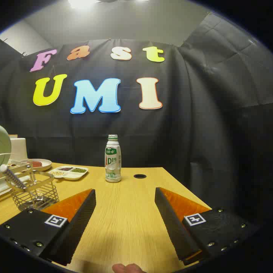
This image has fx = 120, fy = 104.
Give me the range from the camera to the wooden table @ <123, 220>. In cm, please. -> 19.4 cm
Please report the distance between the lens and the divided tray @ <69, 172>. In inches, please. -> 17.7 in
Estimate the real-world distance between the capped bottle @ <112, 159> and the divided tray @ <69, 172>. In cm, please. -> 21.4 cm
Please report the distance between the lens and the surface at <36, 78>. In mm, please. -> 668 mm
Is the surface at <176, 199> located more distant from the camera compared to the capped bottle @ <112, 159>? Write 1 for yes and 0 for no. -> 0
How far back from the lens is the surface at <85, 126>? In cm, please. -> 73.8 cm
